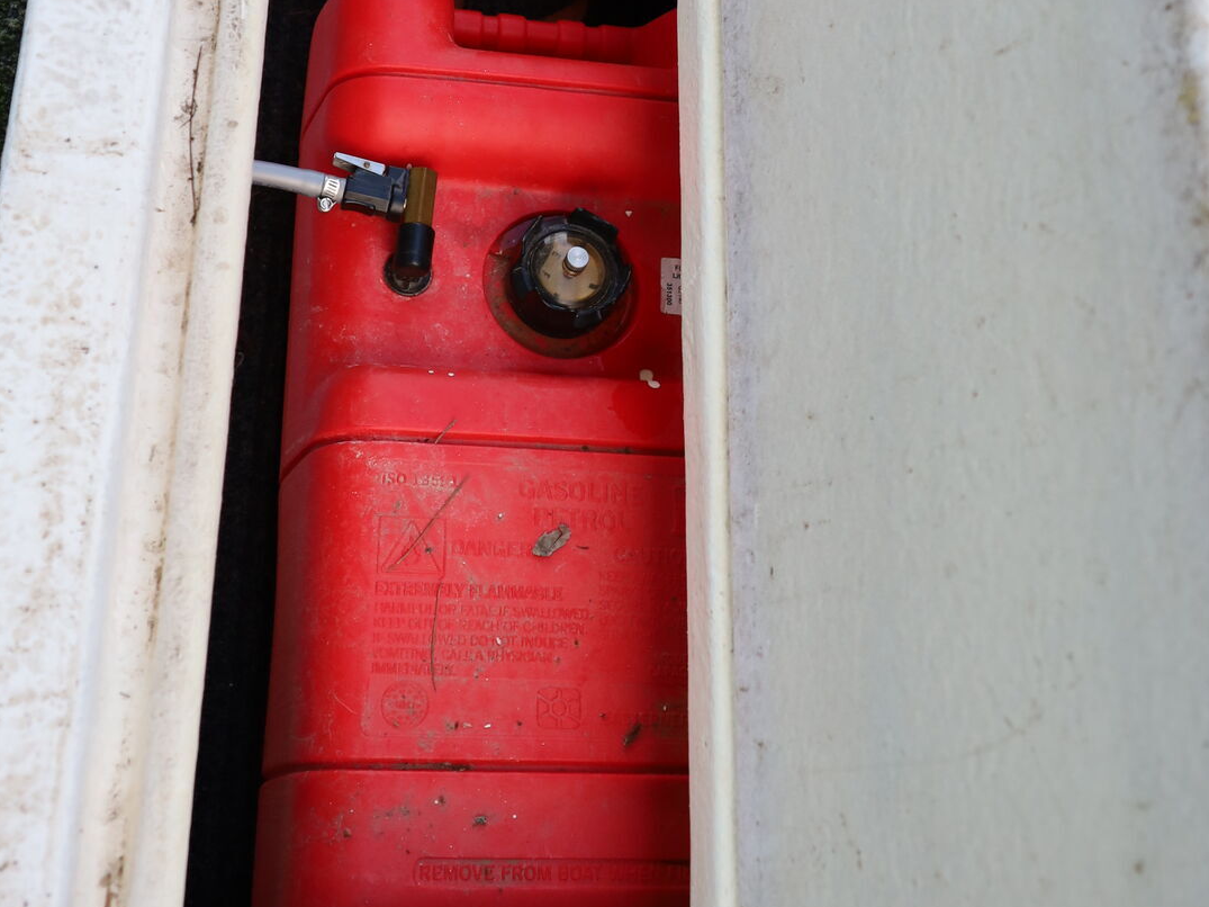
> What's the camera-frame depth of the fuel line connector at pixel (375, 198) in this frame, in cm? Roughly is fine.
81 centimeters
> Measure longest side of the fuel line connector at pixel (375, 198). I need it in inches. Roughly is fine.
4 inches
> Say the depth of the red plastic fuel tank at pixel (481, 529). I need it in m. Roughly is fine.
0.76 meters
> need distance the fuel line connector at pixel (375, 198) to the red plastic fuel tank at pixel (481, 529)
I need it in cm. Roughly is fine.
16 centimeters
